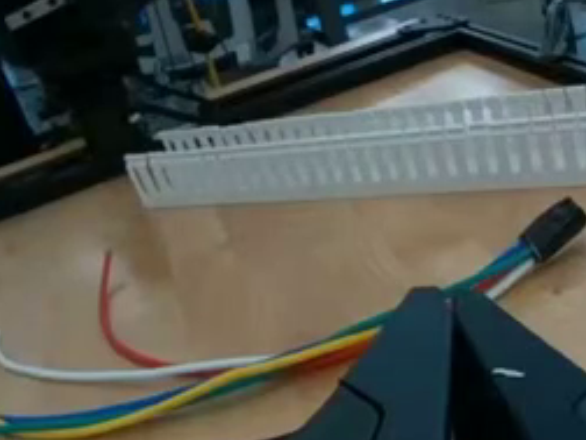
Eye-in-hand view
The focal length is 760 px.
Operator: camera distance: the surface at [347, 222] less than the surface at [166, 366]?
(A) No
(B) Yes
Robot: A
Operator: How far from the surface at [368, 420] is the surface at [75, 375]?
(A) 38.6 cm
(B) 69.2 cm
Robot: A
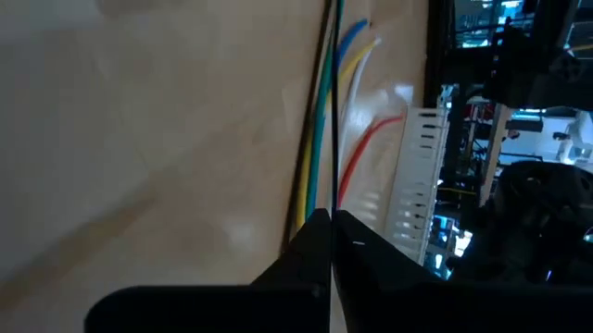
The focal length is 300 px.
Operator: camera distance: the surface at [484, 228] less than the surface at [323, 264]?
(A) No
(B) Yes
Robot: A
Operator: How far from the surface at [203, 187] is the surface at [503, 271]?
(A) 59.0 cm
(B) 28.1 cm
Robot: B
